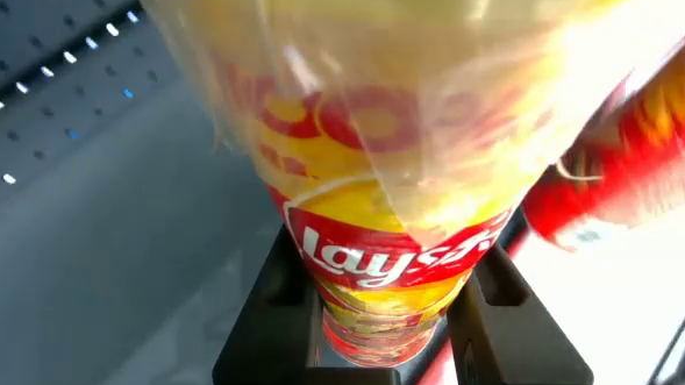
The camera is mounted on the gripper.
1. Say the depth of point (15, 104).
0.273 m.
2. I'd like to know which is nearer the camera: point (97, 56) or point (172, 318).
Point (172, 318).
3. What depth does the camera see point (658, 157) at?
0.184 m.
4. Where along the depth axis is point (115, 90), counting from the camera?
0.319 m.
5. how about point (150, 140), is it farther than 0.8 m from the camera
No.
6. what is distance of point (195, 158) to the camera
0.315 m.
